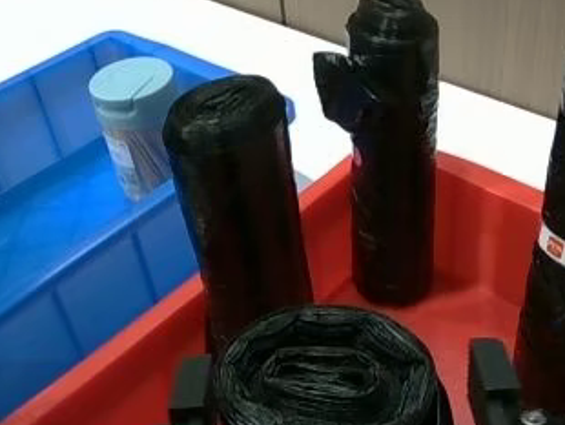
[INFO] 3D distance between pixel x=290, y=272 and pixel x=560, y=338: 11cm
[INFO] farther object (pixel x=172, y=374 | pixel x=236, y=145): pixel x=172, y=374
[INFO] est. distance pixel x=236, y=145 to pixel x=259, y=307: 7cm
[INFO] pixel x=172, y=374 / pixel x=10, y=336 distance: 7cm
